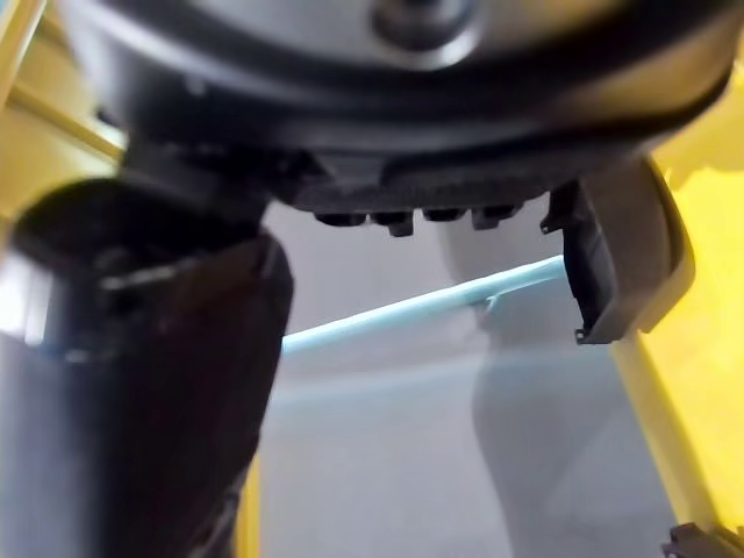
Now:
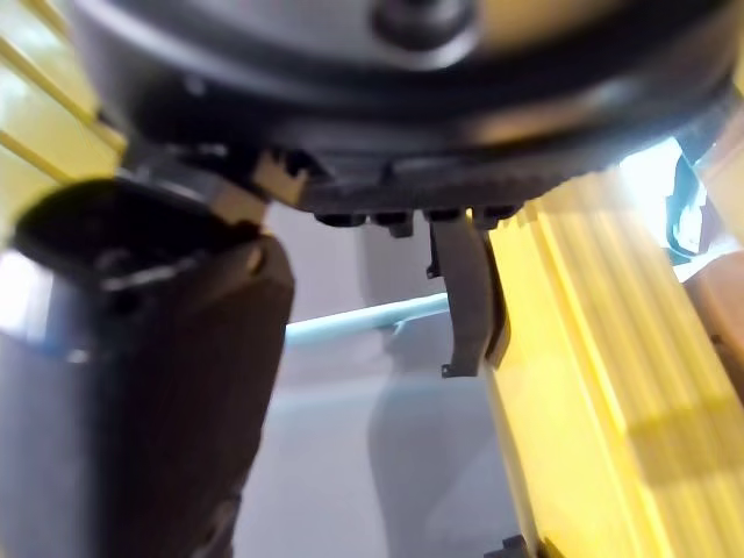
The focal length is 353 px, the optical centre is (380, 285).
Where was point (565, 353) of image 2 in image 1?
out of view
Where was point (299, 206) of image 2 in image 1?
on the gripper
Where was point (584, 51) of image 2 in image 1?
on the gripper
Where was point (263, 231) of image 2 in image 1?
on the gripper
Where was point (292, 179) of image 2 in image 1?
on the gripper
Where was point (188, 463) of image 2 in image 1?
on the gripper
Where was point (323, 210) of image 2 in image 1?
on the gripper
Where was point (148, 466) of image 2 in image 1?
on the gripper
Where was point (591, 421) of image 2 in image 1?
out of view
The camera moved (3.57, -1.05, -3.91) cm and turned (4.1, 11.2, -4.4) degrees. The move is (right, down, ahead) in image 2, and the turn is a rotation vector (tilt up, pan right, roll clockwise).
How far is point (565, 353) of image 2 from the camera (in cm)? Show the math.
Match in image 1: out of view, so can't triangulate
Depth ≈ 12.6 cm
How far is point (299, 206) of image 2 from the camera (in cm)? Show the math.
Match in image 1: it moves with the camera, so can't triangulate
Depth ≈ 7.3 cm
